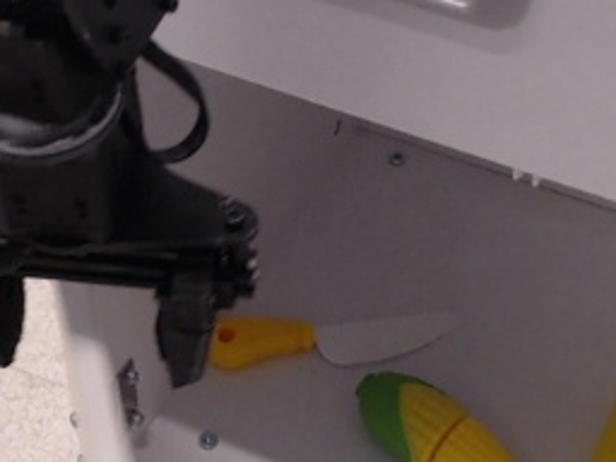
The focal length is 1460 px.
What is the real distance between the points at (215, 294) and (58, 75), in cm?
9.6
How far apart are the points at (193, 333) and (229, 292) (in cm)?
1.5
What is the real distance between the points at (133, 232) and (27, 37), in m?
0.08
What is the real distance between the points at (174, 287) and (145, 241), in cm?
1.7
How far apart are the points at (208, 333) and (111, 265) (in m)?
0.03
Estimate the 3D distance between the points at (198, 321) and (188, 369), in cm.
2.8
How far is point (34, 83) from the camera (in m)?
0.34
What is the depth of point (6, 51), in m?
0.33
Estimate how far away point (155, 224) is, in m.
0.39
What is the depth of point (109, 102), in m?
0.36
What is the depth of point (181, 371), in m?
0.43
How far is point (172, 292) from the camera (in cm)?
39.9
